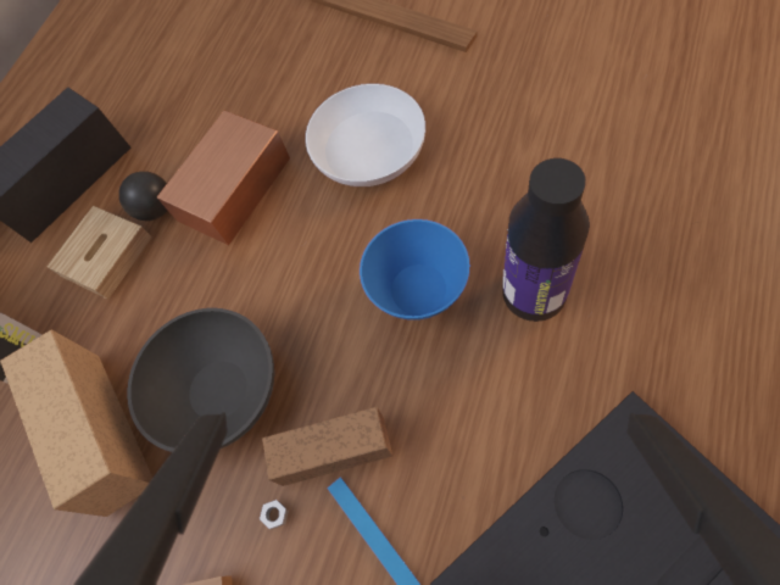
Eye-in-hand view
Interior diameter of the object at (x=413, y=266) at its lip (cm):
7.7
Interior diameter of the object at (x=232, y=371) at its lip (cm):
10.2
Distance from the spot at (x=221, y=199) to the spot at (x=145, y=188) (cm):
7.0
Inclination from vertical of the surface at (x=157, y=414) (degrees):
41
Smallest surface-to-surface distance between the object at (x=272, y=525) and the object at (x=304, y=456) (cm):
1.0
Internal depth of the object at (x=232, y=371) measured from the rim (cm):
3.5
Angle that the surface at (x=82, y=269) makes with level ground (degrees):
0
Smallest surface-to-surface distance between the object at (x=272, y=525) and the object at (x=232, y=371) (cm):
4.7
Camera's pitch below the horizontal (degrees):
64
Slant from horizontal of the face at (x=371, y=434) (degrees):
0
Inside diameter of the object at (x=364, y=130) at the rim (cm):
10.1
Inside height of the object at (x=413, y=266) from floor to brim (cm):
3.9
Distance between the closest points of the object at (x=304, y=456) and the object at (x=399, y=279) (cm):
6.4
